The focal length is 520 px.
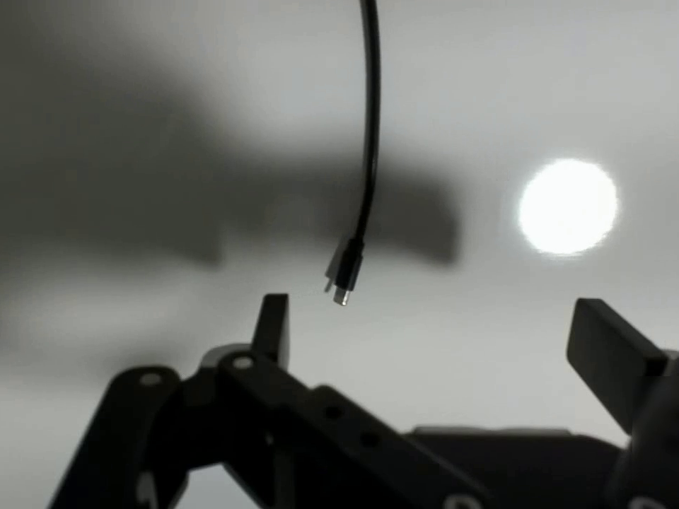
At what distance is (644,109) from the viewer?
19.6cm

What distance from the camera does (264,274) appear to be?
0.682ft

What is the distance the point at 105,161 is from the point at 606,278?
0.669 ft

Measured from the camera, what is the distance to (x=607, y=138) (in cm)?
19.9

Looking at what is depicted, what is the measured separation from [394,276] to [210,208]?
0.08 meters

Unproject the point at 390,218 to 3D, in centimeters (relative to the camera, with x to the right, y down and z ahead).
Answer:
(2.0, -1.4, 20.3)

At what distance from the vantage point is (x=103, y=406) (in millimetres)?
99

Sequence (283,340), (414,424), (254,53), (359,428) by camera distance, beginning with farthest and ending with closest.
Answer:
(414,424) → (254,53) → (283,340) → (359,428)

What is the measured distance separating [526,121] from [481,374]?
109 millimetres

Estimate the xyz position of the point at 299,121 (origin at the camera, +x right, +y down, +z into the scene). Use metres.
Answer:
(-0.015, -0.049, 0.190)

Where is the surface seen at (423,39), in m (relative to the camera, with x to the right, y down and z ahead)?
(0.030, -0.076, 0.184)

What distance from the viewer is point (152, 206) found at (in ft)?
0.64

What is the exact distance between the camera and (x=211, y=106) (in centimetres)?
18.6

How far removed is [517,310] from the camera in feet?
0.72

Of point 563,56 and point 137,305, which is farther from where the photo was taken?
point 137,305

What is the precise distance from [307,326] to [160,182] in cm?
8.2

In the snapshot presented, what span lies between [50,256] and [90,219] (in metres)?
0.02

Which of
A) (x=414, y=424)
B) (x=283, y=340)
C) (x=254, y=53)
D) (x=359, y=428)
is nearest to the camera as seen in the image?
(x=359, y=428)

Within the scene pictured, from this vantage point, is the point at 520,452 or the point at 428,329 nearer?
the point at 520,452

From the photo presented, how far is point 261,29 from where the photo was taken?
0.589 ft

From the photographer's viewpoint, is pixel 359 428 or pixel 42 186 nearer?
pixel 359 428

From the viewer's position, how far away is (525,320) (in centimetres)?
22.2

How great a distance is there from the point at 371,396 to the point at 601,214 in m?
0.12
